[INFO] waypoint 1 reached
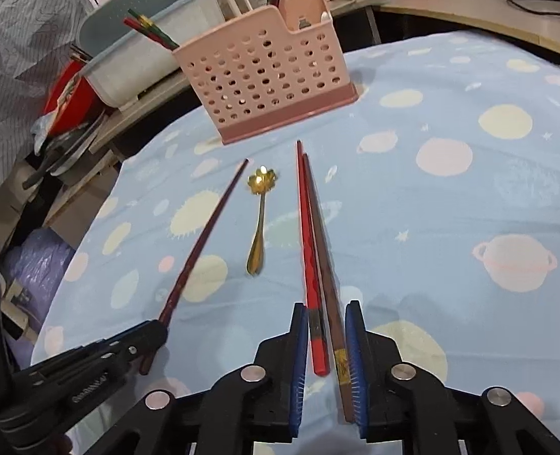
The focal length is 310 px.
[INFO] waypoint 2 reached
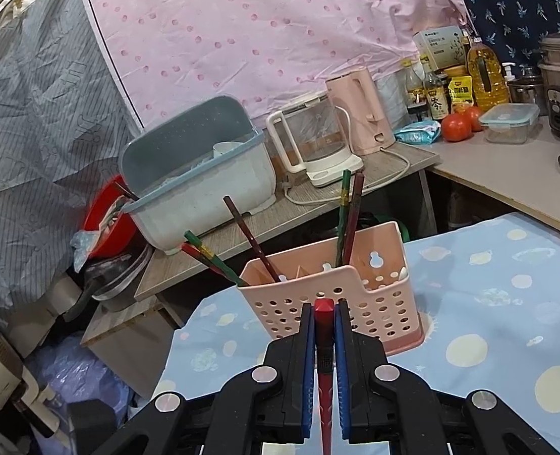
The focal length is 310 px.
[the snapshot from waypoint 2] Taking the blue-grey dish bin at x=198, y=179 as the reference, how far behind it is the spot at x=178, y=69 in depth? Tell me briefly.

About 134 millimetres.

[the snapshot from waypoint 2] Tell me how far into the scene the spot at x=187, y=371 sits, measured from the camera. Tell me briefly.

468 millimetres.

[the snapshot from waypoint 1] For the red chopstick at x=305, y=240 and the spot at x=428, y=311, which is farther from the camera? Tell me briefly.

The red chopstick at x=305, y=240, I'd say.

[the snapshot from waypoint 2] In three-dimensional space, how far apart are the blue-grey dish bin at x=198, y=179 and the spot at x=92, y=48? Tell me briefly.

It comes to 637 millimetres.

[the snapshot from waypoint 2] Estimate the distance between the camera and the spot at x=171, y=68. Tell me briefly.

843 millimetres, roughly.

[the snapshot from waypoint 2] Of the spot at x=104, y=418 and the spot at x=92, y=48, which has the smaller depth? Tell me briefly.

Looks like the spot at x=104, y=418.

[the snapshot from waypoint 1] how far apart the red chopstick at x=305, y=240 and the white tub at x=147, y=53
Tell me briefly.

~707 millimetres

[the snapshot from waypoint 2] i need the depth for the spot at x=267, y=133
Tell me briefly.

It's about 797 millimetres away.

